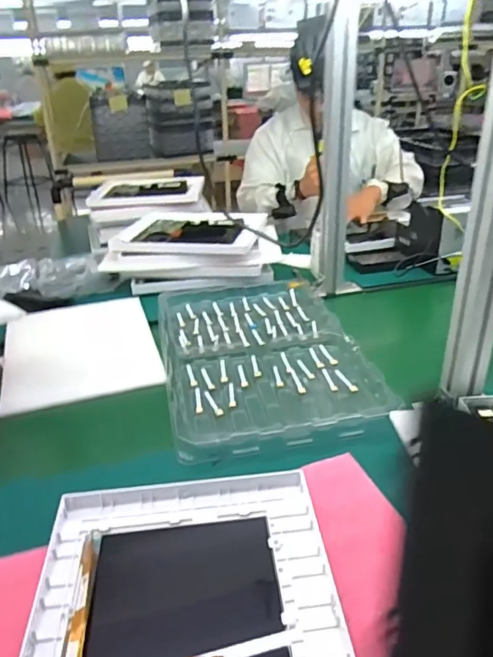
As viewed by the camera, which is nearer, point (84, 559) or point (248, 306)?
point (84, 559)

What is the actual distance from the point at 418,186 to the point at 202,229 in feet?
2.28

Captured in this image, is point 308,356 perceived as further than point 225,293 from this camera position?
No

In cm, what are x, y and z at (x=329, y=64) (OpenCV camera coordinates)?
(14.6, -46.6, 91.9)

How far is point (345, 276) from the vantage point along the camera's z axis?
3.754 ft

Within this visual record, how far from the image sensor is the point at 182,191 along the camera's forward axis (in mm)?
1429

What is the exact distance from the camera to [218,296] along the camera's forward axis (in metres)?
1.07

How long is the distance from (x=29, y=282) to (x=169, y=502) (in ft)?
2.61

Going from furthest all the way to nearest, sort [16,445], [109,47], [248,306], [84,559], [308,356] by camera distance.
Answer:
[109,47] > [248,306] > [308,356] > [16,445] > [84,559]

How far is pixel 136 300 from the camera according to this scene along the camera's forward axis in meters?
1.05

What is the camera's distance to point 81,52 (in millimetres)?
2540

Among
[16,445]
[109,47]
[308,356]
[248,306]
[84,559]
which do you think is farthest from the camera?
[109,47]

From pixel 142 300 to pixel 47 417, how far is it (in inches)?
13.24

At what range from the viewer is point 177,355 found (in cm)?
86.3

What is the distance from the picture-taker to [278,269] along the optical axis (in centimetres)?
120.3

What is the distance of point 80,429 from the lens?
0.78m

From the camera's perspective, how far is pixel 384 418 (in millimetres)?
678

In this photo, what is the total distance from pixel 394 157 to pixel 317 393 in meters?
1.10

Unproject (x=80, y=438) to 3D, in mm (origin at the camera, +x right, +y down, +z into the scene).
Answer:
(-245, 163, 771)

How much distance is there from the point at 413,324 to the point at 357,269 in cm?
45.6

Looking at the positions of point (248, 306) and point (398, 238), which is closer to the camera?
point (248, 306)

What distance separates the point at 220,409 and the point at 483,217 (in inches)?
16.42

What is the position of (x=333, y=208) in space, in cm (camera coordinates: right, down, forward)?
(16.7, -23.2, 100.5)
